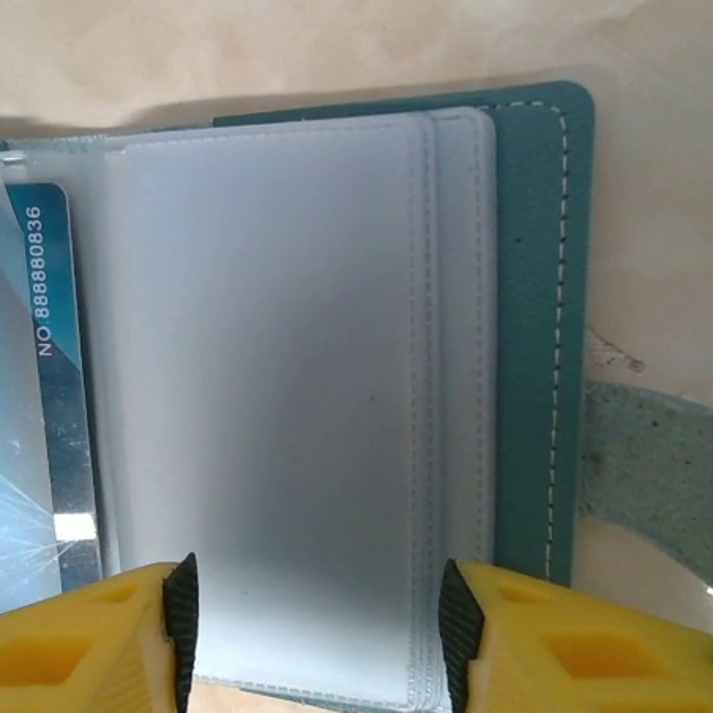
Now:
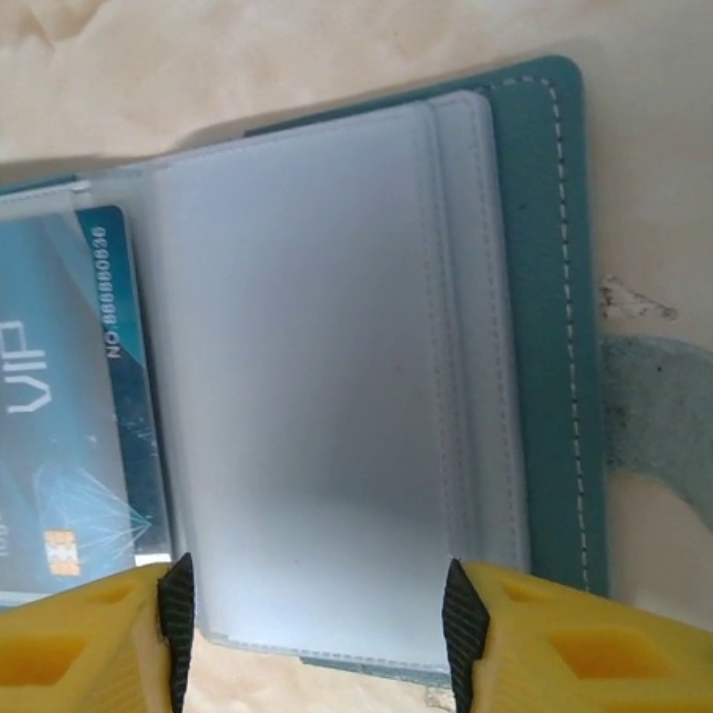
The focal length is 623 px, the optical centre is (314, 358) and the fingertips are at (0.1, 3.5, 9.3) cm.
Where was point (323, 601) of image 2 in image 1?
[272, 633]
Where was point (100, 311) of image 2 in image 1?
[31, 303]
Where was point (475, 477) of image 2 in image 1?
[445, 517]
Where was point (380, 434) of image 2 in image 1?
[347, 466]
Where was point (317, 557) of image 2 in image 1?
[269, 589]
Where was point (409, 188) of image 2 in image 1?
[399, 206]
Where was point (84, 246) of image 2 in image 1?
[14, 228]
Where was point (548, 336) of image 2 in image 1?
[532, 379]
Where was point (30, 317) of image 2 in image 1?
out of view
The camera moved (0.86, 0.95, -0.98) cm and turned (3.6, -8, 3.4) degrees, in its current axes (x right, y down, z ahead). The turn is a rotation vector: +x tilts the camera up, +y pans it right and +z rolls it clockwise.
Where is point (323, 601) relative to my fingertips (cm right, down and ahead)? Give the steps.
Same point in image 1: (272, 633)
Lens distortion: small
Corrected for the turn = (272, 633) rotated by (-3.6, 8, -3.4) degrees = (377, 681)
Parallax in y = 681 - 601 = 80 px
Pixels from centre = 681 - 358 = 323 px
Depth = (focal length * move down - pixels from centre * move ahead) / parallax = (623 * 0.95 - 323 * (-0.98)) / 80 = (591.85 - (-316.54)) / 80 = 908.39 / 80 = 11.4 cm
Right of the camera = (x - centre x) * depth / focal length = (323 - 314) * 11.4 / 623 = 0.2 cm
Down from the camera = (y - centre y) * depth / focal length = (601 - 358) * 11.4 / 623 = 4.4 cm
From the fingertips = (right, down, depth) - fingertips = (0.2, 4.4, 11.4) - (0.1, 3.5, 9.3) = (0.1, 0.9, 2.1) cm
Between the fingers? maybe
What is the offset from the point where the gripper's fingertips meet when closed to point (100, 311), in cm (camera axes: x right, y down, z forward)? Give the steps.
Same point in image 1: (31, 303)
Lens distortion: small
Corrected for the turn = (31, 303) rotated by (-3.6, 8, -3.4) degrees = (129, 358)
Parallax in y = 358 - 311 = 47 px
Pixels from centre = 358 - 358 = 0 px
Depth = (focal length * move down - pixels from centre * move ahead) / parallax = (623 * 0.95 - 0 * (-0.98)) / 47 = (591.85 - 0) / 47 = 591.85 / 47 = 12.6 cm
Right of the camera = (x - centre x) * depth / focal length = (100 - 314) * 12.6 / 623 = -4.3 cm
Down from the camera = (y - centre y) * depth / focal length = (311 - 358) * 12.6 / 623 = -1.0 cm
From the fingertips = (right, down, depth) - fingertips = (-4.3, -1.0, 12.6) - (0.1, 3.5, 9.3) = (-4.4, -4.5, 3.3) cm
Between the fingers? no
